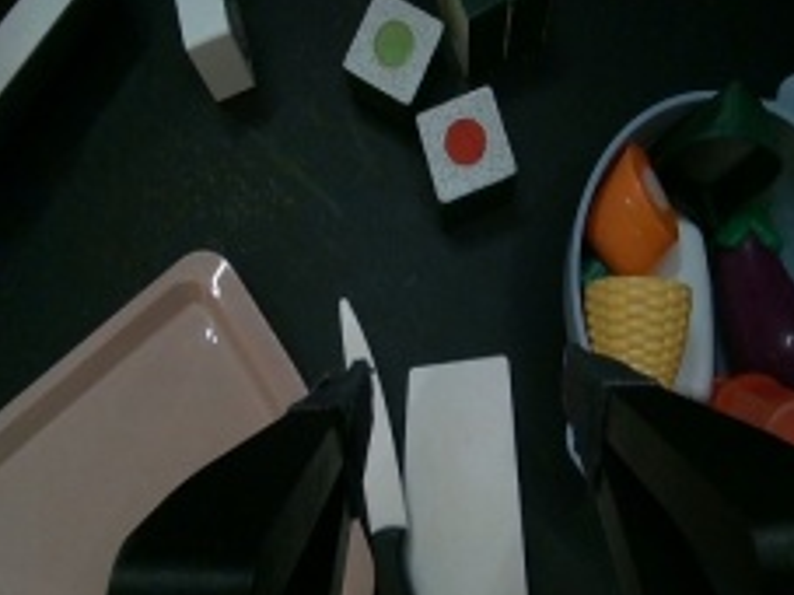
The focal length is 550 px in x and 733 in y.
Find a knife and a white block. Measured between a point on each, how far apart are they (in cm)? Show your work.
Knife: at (386, 509), depth ≈ 24.6 cm
White block: at (208, 15), depth ≈ 25.5 cm
Offset in the image plane ≈ 19.0 cm
Depth offset = 25.5 − 24.6 = 0.9 cm
Straight-line distance = √(offset in the image plane² + depth offset²) = √(19.0² + 0.9²) = 19.0 cm
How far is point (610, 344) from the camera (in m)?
0.203
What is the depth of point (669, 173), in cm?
24.6
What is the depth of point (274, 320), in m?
0.270
